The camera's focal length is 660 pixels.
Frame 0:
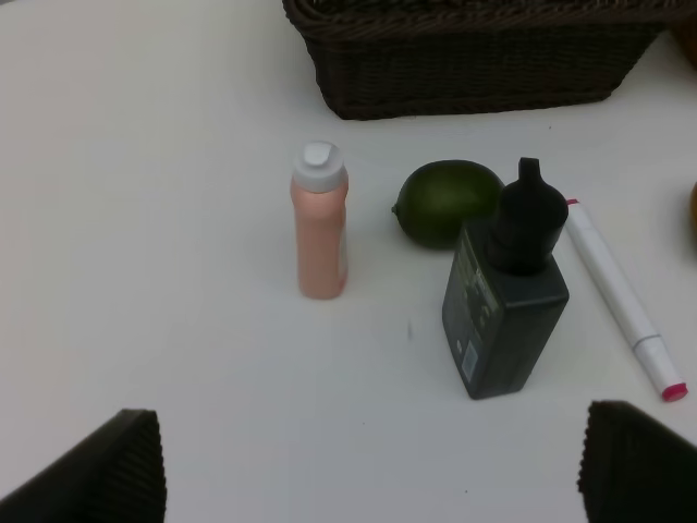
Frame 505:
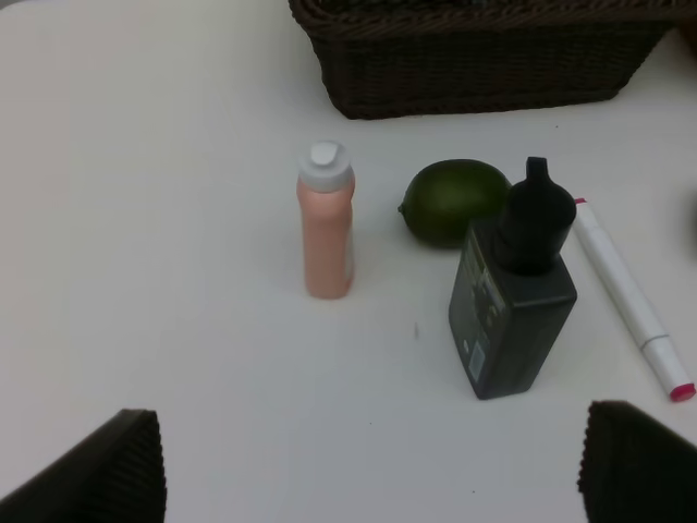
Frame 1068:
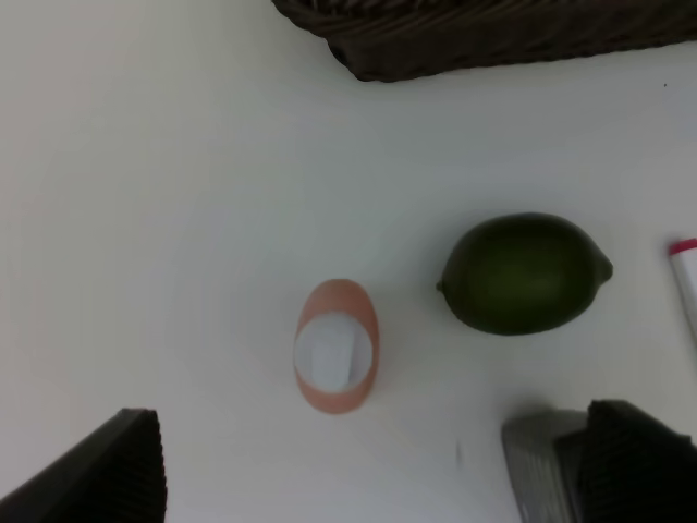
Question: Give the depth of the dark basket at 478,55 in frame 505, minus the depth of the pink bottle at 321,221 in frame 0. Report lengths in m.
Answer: 0.117 m.

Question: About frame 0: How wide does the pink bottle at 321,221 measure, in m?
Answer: 0.029 m.

